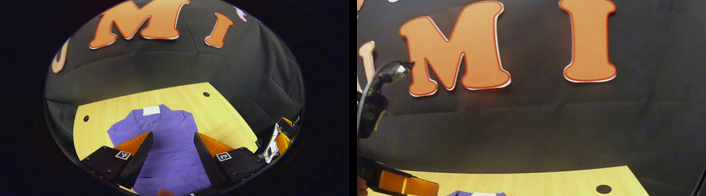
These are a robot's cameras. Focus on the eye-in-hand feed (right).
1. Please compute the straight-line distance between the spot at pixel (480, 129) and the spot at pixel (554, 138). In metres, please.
They're about 0.247 metres apart.
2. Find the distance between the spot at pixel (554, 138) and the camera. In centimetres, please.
Maybe 64.0 centimetres.
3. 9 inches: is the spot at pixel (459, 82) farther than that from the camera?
Yes.
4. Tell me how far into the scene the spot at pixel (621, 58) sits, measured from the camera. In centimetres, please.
Roughly 52.4 centimetres from the viewpoint.
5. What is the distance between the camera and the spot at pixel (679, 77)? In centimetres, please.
Approximately 51.9 centimetres.
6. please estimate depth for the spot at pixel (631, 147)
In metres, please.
It's roughly 0.641 metres from the lens.
